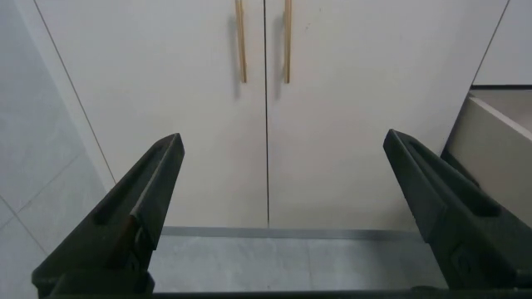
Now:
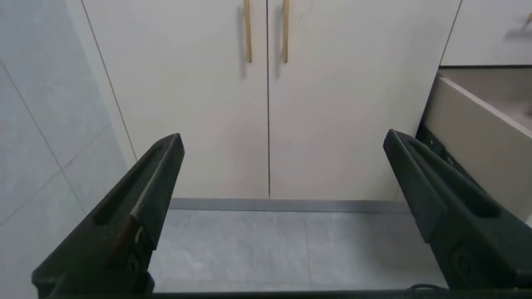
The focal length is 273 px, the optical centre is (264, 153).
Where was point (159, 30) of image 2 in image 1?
[134, 44]
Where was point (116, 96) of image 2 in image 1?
[88, 119]
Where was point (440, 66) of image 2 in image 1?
[472, 85]
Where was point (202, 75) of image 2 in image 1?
[188, 95]
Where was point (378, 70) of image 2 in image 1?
[398, 90]
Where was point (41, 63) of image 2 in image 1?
out of view
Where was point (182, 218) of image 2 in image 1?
[172, 246]
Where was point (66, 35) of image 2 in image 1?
[19, 50]
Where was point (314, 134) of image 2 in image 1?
[320, 161]
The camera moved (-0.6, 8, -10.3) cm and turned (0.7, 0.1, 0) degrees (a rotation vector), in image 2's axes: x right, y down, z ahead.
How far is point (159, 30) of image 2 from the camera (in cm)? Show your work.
In image 1: (134, 44)
Lens distortion: small
Corrected for the turn = (134, 44) rotated by (-0.7, -0.1, 0) degrees = (134, 48)
Parallax in x = 134 - 159 = -25 px
Pixels from centre = 134 - 264 = -130 px
Depth = (focal length * move right - pixels from centre * move ahead) / parallax = (273 * (-0.6) - (-130) * (-10.3)) / (-25) = (-163.8 - 1339) / (-25) = -1502.8 / (-25) = 60.1 cm
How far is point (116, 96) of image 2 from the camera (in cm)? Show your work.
In image 1: (88, 119)
Lens distortion: small
Corrected for the turn = (88, 119) rotated by (-0.7, -0.1, 0) degrees = (88, 122)
Parallax in x = 88 - 116 = -28 px
Pixels from centre = 88 - 264 = -176 px
Depth = (focal length * move right - pixels from centre * move ahead) / parallax = (273 * (-0.6) - (-176) * (-10.3)) / (-28) = (-163.8 - 1812.8) / (-28) = -1976.6 / (-28) = 70.6 cm
